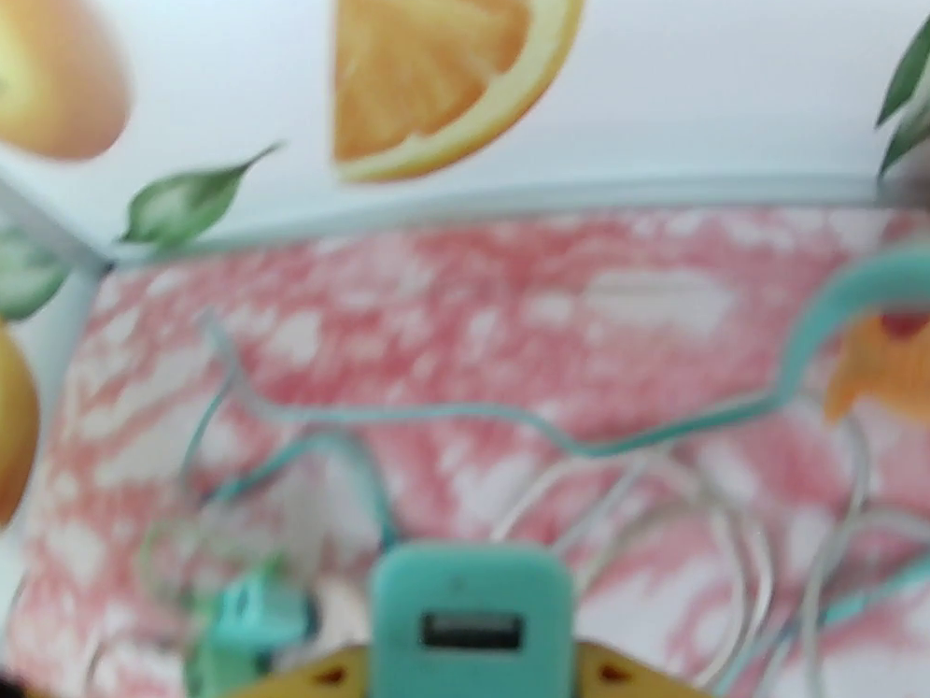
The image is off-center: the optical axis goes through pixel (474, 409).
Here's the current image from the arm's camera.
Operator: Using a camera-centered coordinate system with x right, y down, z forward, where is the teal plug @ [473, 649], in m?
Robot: 0.000, 0.033, 0.071
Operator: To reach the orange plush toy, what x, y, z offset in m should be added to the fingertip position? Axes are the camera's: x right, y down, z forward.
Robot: 0.193, -0.057, 0.131
